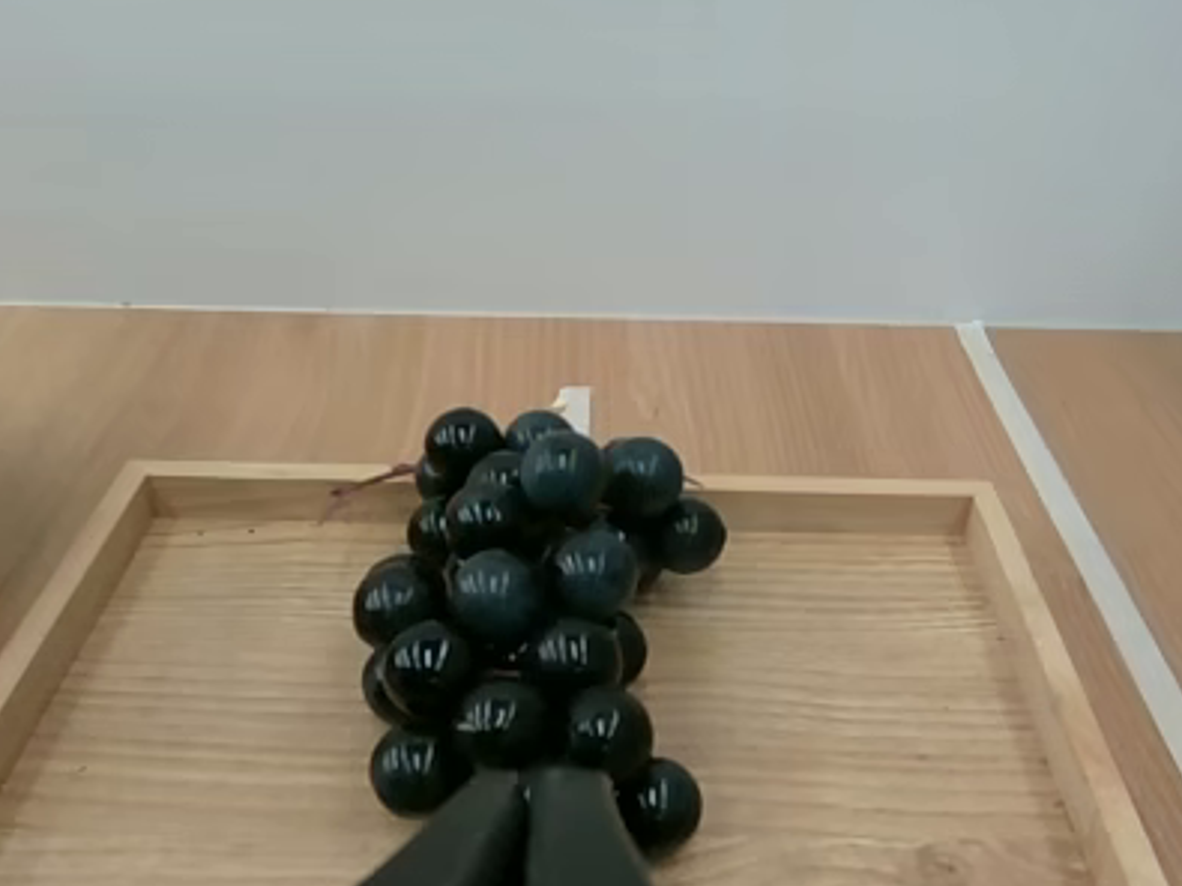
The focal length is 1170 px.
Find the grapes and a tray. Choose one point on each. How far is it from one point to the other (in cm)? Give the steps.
Grapes: at (528, 603), depth ≈ 25.6 cm
Tray: at (1066, 704), depth ≈ 28.1 cm
Gap across the image ≈ 13.0 cm
Depth gap = 28.1 - 25.6 = 2.5 cm
Distance = √(gap across the image² + depth gap²) = √(13.0² + 2.5²) = 13.2 cm
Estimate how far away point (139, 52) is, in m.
0.421
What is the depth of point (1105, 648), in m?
0.331
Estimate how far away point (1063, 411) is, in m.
0.439
